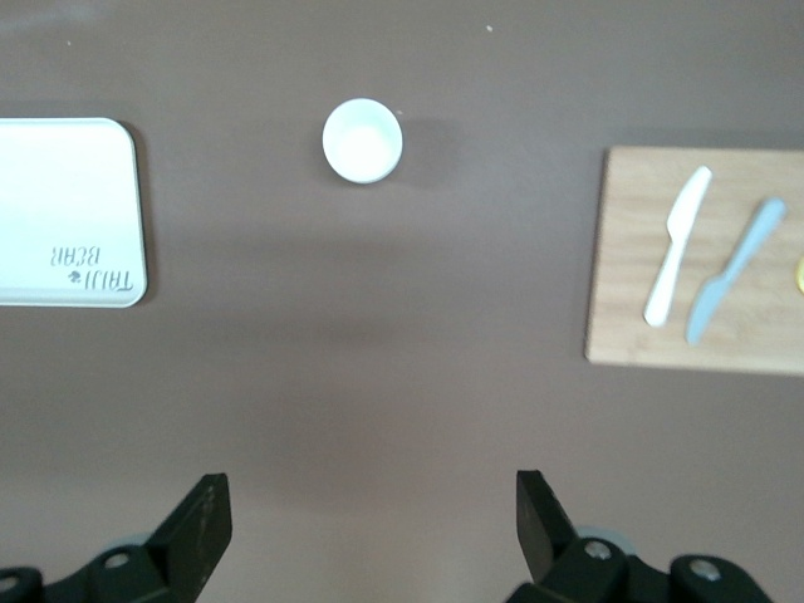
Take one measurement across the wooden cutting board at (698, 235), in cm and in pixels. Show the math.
Actual size ≈ 23.9 cm
Opposite edges: (694, 367), (701, 148)
Apparent size = √((701 − 694)² + (367 − 148)²) = 219 px
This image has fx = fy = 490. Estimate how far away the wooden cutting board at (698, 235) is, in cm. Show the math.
Distance from the camera = focal length × actual size / apparent size = 490 × 23.9 / 219 = 53.5 cm
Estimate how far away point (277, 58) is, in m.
0.532
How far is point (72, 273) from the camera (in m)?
0.592
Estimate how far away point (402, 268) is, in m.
0.566
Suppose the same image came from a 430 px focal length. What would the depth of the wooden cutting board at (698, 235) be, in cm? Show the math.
Distance from the camera = focal length × actual size / apparent size = 430 × 23.9 / 219 = 46.9 cm
